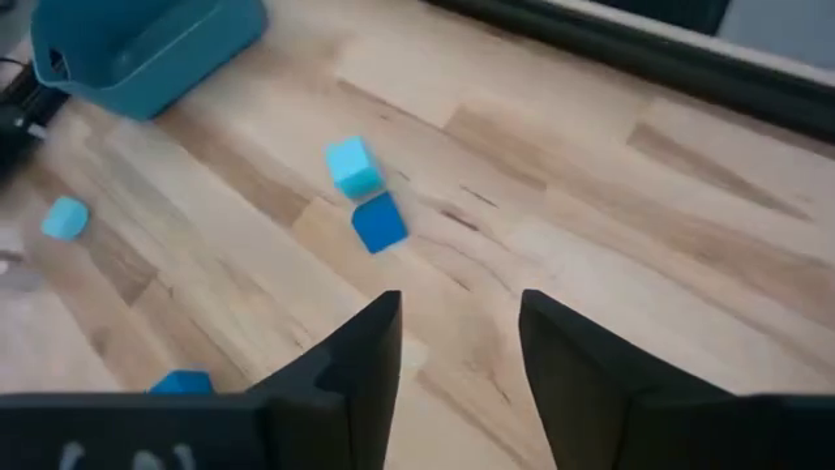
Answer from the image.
[request] if the hand moves 10 cm straight ahead, does it still fall short of the dark blue block at 379,221
True or false?
[reply] True
[request] Relative to where the hand is now, is the dark blue block at 379,221 left or right?
[reply] In the photo, the dark blue block at 379,221 is found to the left of the gripper.
